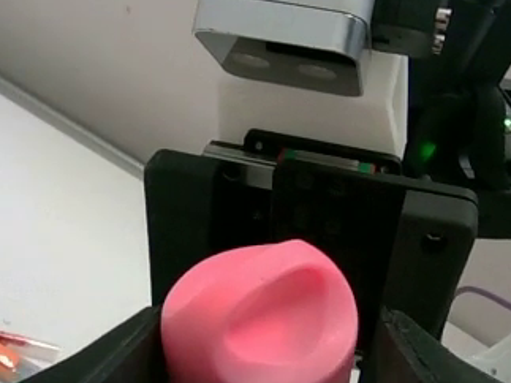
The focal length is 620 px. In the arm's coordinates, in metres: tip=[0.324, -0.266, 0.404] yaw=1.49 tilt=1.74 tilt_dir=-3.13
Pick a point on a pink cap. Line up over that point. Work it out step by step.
Pink cap: at (260, 341)
Spot straight below the gripper: (268, 322)
Offset right in the picture: about -0.008 m
Offset up in the picture: about -0.021 m
Picture right, in the arm's axes = (cos(yaw), sin(yaw)) = (cos(1.49), sin(1.49)) = (0.081, 0.997)
Picture up, in the arm's axes = (-sin(yaw), cos(yaw)) = (-0.997, 0.081)
Move = offset right * picture right + offset up * picture up = -0.008 * (0.081, 0.997) + (-0.021) * (-0.997, 0.081) = (0.020, -0.010) m
Target = tip + move = (0.324, -0.266) + (0.020, -0.010) = (0.344, -0.276) m
Distance to move = sqrt(0.020^2 + (-0.010)^2) = 0.022 m
Lined up already (within 0.02 m)? 0.022 >= 0.02, so no
